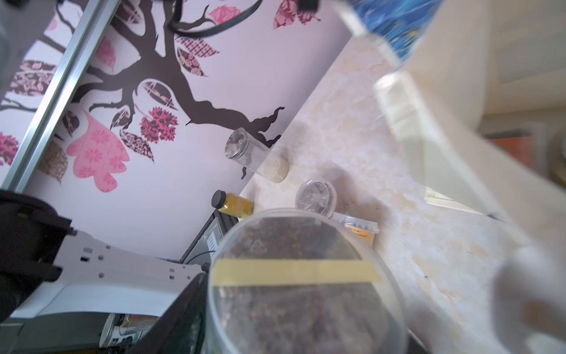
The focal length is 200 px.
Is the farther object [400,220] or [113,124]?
[113,124]

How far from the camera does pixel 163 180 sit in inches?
22.56

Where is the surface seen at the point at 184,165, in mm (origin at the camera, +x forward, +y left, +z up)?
(578, 271, 19)

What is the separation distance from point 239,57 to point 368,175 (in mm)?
410

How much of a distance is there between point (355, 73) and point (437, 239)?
1.292ft

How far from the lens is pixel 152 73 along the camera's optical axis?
1.455ft

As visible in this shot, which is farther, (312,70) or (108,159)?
(312,70)

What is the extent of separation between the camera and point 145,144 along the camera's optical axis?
20.01 inches

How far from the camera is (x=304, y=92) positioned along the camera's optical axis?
0.63 metres

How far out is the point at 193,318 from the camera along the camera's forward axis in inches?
2.96

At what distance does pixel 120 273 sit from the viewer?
24.1 centimetres

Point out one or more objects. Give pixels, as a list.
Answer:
- held jar (303, 291)

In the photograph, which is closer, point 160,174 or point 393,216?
point 393,216

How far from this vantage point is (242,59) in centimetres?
51.2

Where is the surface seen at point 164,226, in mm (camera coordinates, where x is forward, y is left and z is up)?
(644, 368, -163)

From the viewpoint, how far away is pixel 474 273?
235mm

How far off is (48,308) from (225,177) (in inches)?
18.65

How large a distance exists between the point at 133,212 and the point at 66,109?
11.56 inches
